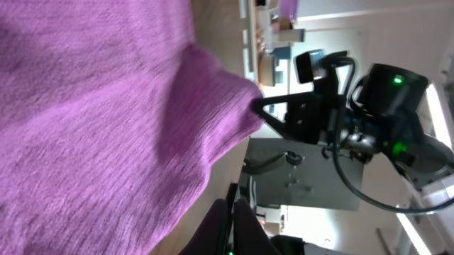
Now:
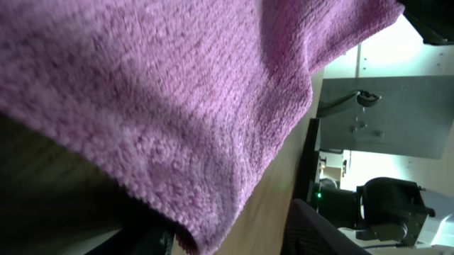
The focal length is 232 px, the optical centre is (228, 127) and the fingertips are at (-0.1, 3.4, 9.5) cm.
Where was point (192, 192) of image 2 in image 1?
out of view
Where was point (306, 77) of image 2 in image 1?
[203, 168]
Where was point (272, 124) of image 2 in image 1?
[168, 206]
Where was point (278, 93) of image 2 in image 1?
[179, 180]
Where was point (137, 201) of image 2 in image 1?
out of view
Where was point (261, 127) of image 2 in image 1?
[159, 209]
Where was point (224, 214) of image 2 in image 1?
out of view
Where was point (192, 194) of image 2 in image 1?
out of view
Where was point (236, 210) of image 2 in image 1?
out of view
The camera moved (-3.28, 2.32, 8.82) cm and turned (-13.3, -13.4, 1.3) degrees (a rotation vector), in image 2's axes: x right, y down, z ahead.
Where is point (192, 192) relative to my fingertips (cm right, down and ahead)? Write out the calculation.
Match in image 1: out of view, so can't triangulate
Depth by eye ≈ 10.0 cm
Right of the camera = (x − centre x) × depth / focal length = (192 − 228) × 10.0 / 232 = -1.6 cm
Down from the camera = (y − centre y) × depth / focal length = (192 − 127) × 10.0 / 232 = 2.8 cm
From the fingertips = (right, down, depth) − fingertips = (-1.6, 2.8, 10.0) − (-0.1, 3.4, 9.5) = (-1.5, -0.6, 0.5) cm
Is that point where the fingertips would close? maybe
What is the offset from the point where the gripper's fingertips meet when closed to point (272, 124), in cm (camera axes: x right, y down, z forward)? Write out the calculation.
Match in image 1: (168, 206)
Lens distortion: small
Corrected for the turn = (168, 206) rotated by (13.3, 13.4, -1.3) degrees = (226, 148)
Shift in x = 226 − 272 = -46 px
Pixels from centre = 226 − 228 = -2 px
Depth = (focal length × move right − pixels from centre × move ahead) / shift = (232 × (-3.28) − (-2) × 8.82) / (-46) = (-760.96 − (-17.64)) / (-46) = -743.32 / (-46) = 16.2 cm
Right of the camera = (x − centre x) × depth / focal length = (272 − 228) × 16.2 / 232 = 3.1 cm
Down from the camera = (y − centre y) × depth / focal length = (124 − 127) × 16.2 / 232 = -0.2 cm
From the fingertips = (right, down, depth) − fingertips = (3.1, -0.2, 16.2) − (-0.1, 3.4, 9.5) = (3.2, -3.6, 6.7) cm
Is that point where the fingertips would close? no
